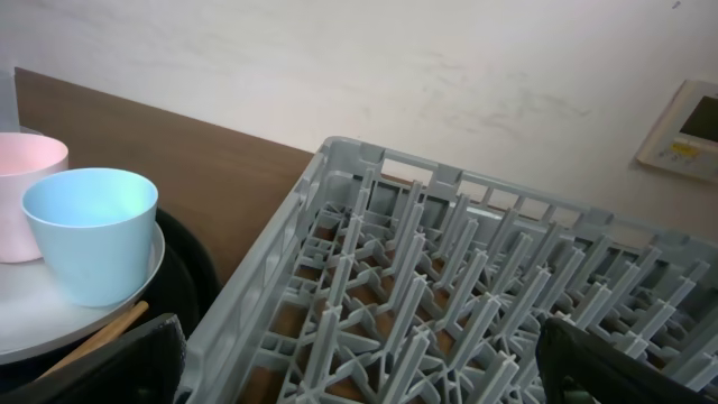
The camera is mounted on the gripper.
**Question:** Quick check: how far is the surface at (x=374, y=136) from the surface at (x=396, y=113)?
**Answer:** 52 mm

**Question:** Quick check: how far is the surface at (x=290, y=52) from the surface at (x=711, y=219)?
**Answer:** 699 mm

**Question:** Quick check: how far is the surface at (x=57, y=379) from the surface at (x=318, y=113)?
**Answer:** 571 mm

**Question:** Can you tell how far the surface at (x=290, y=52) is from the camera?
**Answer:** 569 mm

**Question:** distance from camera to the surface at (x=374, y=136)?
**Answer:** 603 mm

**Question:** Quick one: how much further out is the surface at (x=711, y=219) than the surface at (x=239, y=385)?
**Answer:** 314 mm

